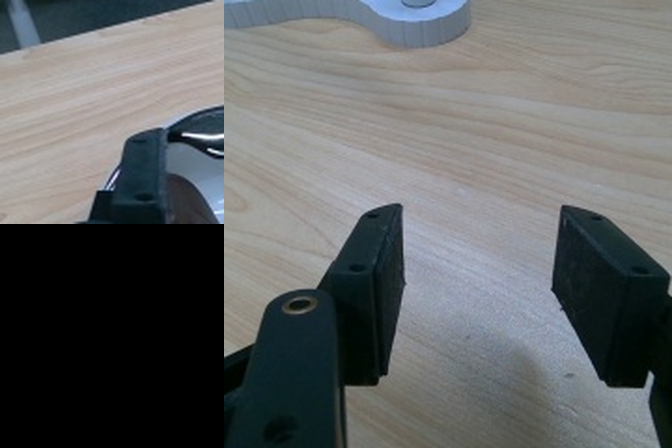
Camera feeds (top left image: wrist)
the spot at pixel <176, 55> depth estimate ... 41.3 cm
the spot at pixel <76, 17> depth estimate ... 178.1 cm
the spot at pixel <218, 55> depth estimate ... 40.9 cm
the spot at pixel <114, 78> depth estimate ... 39.4 cm
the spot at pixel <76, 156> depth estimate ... 33.1 cm
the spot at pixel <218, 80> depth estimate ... 38.4 cm
